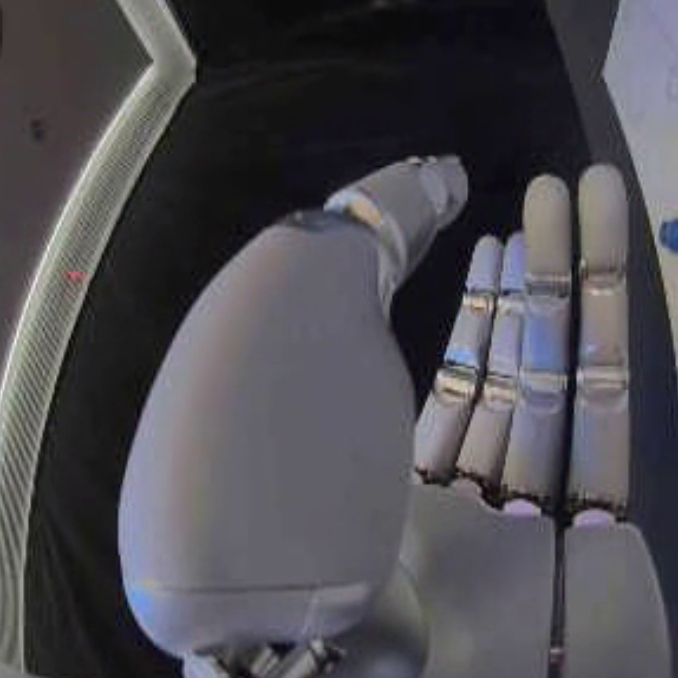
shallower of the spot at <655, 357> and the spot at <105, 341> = the spot at <655, 357>
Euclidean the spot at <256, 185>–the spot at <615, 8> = 35.6 inches
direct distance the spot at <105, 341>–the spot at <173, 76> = 45.3 inches
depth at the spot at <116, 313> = 40.9 inches
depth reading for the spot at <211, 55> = 55.8 inches
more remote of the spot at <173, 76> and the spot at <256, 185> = the spot at <173, 76>
